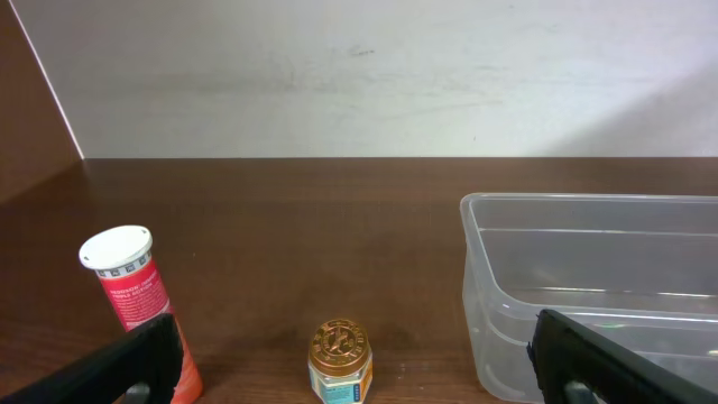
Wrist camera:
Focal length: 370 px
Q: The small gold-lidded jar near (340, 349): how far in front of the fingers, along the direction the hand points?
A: 10.0 centimeters ahead.
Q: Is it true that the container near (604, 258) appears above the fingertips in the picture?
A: Yes.
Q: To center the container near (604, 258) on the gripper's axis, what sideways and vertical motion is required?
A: The alignment correction needed for the container near (604, 258) in gripper coordinates is 21.3 centimeters to the right and 11.0 centimeters down.
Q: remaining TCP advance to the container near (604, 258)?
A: The container near (604, 258) is 19.2 centimeters ahead.
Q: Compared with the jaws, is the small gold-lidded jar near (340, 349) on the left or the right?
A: I'm going with left.
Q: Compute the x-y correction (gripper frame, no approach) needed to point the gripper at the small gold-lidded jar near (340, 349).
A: It's 1.3 centimeters to the left and 11.9 centimeters down.
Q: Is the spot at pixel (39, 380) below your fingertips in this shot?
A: Yes.
